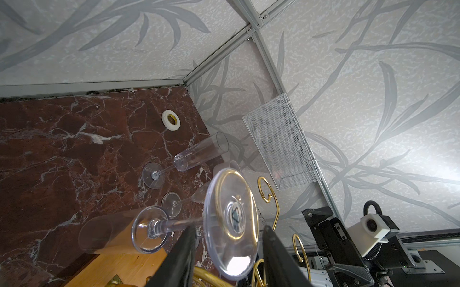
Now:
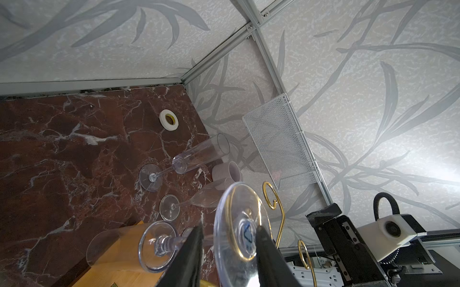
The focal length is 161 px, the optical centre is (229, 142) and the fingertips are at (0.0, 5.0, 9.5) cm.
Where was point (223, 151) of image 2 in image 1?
[222, 149]
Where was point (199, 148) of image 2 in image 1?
[200, 146]
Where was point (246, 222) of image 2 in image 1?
[234, 204]
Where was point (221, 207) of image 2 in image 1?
[210, 192]
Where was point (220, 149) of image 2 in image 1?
[219, 147]
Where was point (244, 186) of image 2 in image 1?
[233, 173]
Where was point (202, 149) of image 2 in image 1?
[203, 148]
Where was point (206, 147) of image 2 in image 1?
[207, 146]
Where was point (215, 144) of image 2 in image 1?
[215, 142]
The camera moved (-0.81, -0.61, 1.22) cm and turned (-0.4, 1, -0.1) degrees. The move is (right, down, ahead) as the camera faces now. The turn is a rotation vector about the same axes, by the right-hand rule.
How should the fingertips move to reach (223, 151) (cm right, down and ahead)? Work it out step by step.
Same point in image 1: (222, 149)
Lens distortion: small
With the camera's turn undone = (222, 149) rotated by (0.4, -1, 0.1) degrees = (219, 148)
Shift in x = 219 - 223 = -4 px, too small to triangulate
Depth by eye: about 33.3 cm
Right of the camera: about -1.2 cm
Down from the camera: about 1.7 cm
From the fingertips = (right, down, depth) - fingertips = (-1.2, 1.7, 33.3) - (0.0, 5.0, 9.5) = (-1.2, -3.3, 23.8) cm
Between the fingers? no
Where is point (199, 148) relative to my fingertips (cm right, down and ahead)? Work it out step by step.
Same point in image 1: (200, 146)
Lens distortion: small
With the camera's turn undone = (200, 146) rotated by (0.4, -1, 0.1) degrees = (197, 145)
Shift in y = 145 - 148 = -3 px, too small to triangulate
Depth by eye: about 34.7 cm
Right of the camera: about -6.3 cm
Down from the camera: about 1.1 cm
From the fingertips = (right, down, depth) - fingertips = (-6.3, 1.1, 34.7) - (0.0, 5.0, 9.5) = (-6.3, -3.9, 25.2) cm
Between the fingers? no
